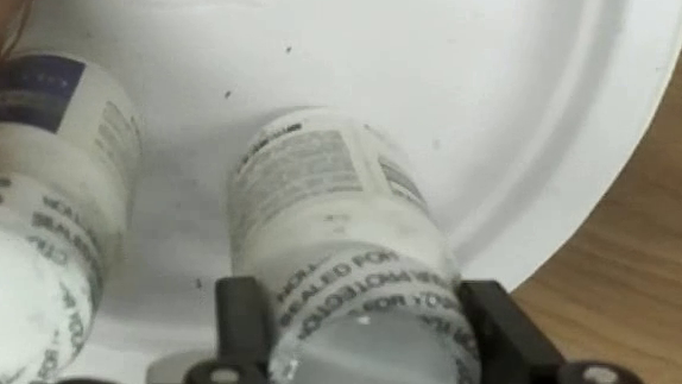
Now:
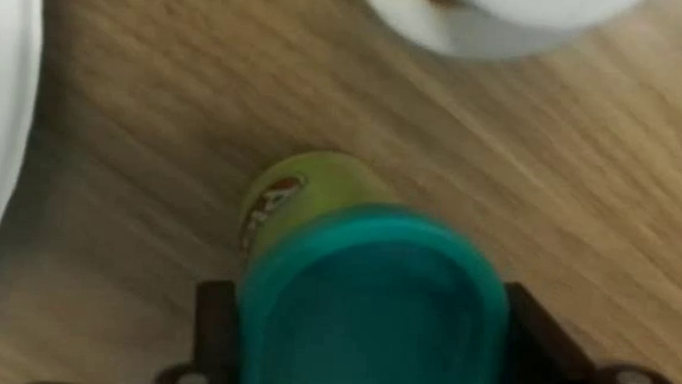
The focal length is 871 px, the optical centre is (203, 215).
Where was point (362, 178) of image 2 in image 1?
out of view
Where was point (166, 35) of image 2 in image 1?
out of view
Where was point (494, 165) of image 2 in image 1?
out of view
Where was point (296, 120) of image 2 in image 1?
out of view
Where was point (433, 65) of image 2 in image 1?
out of view
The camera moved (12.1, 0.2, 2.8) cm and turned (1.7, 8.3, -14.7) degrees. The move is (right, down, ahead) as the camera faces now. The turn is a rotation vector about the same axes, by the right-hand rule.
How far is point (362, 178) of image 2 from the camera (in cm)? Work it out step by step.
In image 1: out of view, so can't triangulate
Depth by eye ≈ 18.0 cm
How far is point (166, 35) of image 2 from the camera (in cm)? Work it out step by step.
In image 1: out of view, so can't triangulate
Depth by eye ≈ 18.8 cm
